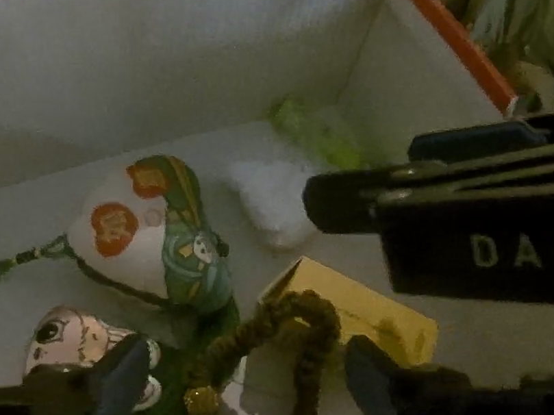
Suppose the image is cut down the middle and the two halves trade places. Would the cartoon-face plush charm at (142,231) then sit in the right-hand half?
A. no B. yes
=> B
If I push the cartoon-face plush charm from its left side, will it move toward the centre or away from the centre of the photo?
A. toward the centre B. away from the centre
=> A
